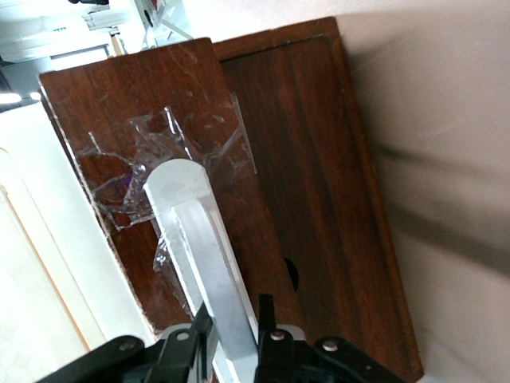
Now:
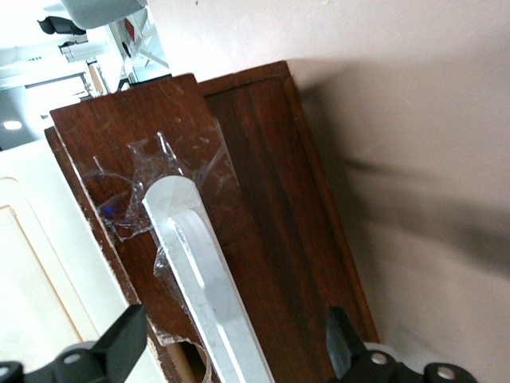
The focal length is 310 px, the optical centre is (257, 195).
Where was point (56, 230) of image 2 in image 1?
[54, 213]
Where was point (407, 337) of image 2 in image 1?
[458, 356]
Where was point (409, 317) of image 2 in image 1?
[466, 336]
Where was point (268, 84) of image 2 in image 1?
[312, 45]
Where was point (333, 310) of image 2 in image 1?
on the gripper
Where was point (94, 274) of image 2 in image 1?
[98, 265]
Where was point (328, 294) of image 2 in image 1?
[366, 298]
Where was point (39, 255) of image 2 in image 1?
[35, 242]
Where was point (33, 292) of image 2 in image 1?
[28, 284]
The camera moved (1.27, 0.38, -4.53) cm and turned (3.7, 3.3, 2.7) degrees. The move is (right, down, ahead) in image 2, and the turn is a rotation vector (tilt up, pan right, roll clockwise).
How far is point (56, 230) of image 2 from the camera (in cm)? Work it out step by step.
In image 1: (54, 213)
Lens distortion: small
Without the rotation = (54, 213) rotated by (-3.7, -3.3, -2.7) degrees = (28, 245)
Disparity in x = 28 - 56 = -28 px
Pixels from centre = 28 - 257 = -229 px
Depth = (focal length * move right - pixels from centre * move ahead) / disparity = (310 * 1.27 - (-229) * (-4.53)) / (-28) = (393.7 - 1037.37) / (-28) = -643.67 / (-28) = 23.0 cm
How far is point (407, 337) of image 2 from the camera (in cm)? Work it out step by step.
In image 1: (458, 356)
Lens distortion: small
Without the rotation = (458, 356) rotated by (-3.7, -3.3, -2.7) degrees = (448, 367)
Disparity in x = 448 - 407 = 41 px
Pixels from centre = 448 - 257 = 191 px
Depth = (focal length * move right - pixels from centre * move ahead) / disparity = (310 * 1.27 - 191 * (-4.53)) / 41 = (393.7 - (-865.23)) / 41 = 1258.93 / 41 = 30.7 cm
